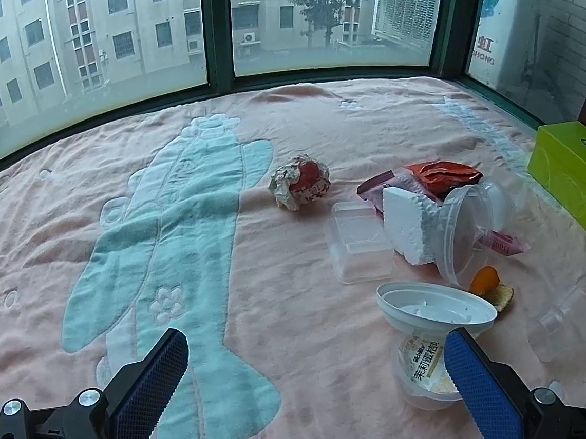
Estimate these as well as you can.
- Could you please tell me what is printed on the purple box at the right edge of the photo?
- The box there is green, not purple.
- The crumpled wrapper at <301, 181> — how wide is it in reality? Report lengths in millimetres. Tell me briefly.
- Maybe 65 mm.
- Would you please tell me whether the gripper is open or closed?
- The gripper is open, with its two fingers spread wide apart.
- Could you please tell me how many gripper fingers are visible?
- Two gripper fingers.
